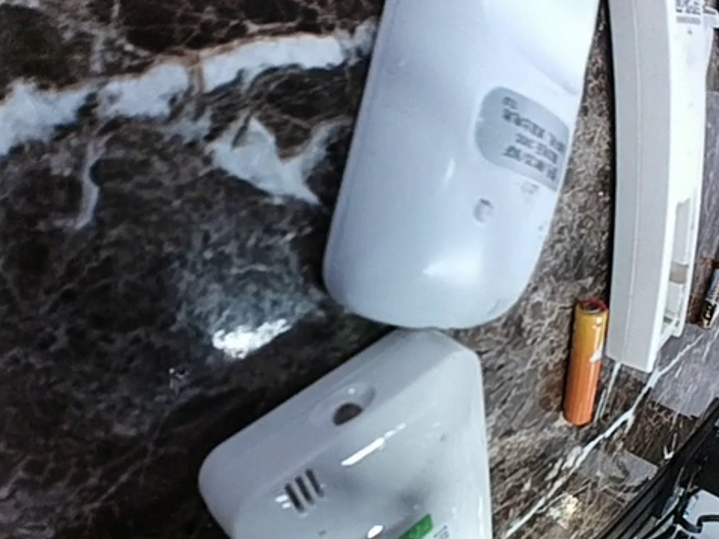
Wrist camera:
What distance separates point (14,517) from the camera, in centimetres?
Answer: 6.1cm
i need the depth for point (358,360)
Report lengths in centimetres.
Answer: 9.0cm
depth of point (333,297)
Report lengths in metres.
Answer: 0.085m
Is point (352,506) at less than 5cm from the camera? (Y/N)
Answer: N
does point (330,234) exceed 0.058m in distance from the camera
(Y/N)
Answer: Y
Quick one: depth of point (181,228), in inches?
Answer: 2.7in
